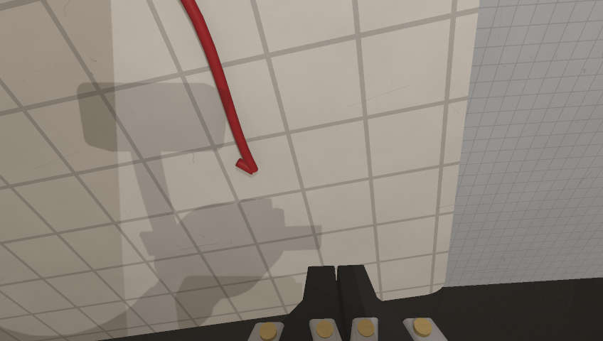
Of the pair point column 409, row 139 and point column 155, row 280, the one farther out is point column 155, row 280.
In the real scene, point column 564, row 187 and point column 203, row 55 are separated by 9.7 in, point to point.
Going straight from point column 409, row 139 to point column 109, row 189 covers 7.5 in.
